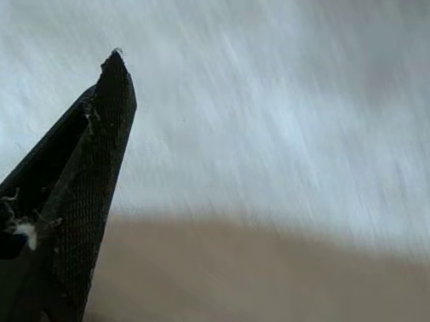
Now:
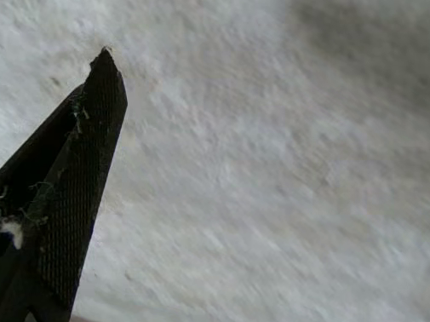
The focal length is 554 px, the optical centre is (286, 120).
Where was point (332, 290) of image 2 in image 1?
[240, 87]
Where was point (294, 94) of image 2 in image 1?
out of view
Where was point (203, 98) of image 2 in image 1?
out of view
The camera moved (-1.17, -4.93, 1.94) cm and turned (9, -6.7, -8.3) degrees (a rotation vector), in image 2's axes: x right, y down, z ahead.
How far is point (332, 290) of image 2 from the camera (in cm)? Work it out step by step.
In image 1: (240, 87)
Lens distortion: small
Without the rotation = (240, 87) rotated by (-9, 6.7, 8.3) degrees = (304, 172)
Disparity in y = 172 − 290 = -118 px
Pixels from centre = 172 − 120 = 52 px
Depth = (focal length × move down − pixels from centre × move ahead) / disparity = (554 × (-4.93) − 52 × 1.94) / (-118) = (-2731.22 − 100.88) / (-118) = -2832.1 / (-118) = 24.0 cm
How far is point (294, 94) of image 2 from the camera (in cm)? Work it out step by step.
In image 1: out of view, so can't triangulate
Depth ≈ 16.2 cm
